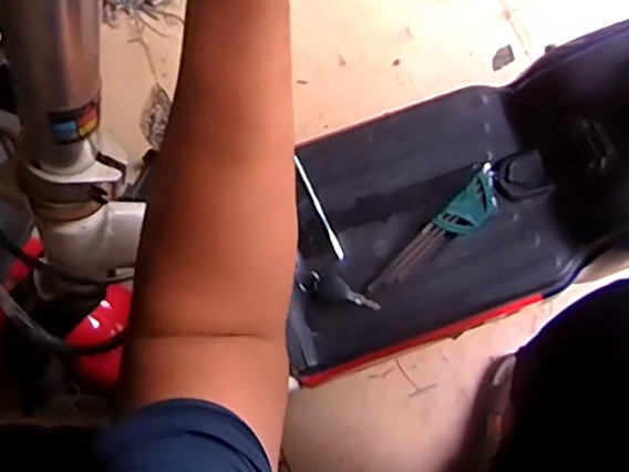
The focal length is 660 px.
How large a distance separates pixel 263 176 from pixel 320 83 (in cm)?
75.8

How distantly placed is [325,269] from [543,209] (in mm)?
240

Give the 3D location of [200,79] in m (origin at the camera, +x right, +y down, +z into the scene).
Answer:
(-0.053, -0.074, 0.308)

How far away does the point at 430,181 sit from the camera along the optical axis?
2.305 feet

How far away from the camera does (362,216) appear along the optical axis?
0.694 metres

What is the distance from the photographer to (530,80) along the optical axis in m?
0.699

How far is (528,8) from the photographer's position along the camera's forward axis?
3.676 ft

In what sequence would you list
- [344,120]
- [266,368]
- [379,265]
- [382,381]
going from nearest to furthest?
[266,368], [379,265], [382,381], [344,120]

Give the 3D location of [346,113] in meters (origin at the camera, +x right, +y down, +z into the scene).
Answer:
(0.051, -0.197, 1.056)

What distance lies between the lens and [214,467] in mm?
284

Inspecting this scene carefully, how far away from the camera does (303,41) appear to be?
1066mm

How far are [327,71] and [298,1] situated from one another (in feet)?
0.428

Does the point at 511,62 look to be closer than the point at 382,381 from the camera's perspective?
No

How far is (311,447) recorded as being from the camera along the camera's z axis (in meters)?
0.929

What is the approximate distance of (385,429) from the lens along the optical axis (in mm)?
936

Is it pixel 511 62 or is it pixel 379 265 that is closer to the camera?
pixel 379 265

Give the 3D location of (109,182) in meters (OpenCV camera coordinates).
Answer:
(-0.099, -0.026, 0.315)

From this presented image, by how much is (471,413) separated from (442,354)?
9.2cm

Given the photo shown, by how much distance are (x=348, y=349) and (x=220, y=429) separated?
37.1 centimetres

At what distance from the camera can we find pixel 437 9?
1105mm

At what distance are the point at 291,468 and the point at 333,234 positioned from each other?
0.398 metres

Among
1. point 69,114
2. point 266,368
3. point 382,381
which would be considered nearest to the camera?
point 69,114

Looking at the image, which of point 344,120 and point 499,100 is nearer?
point 499,100
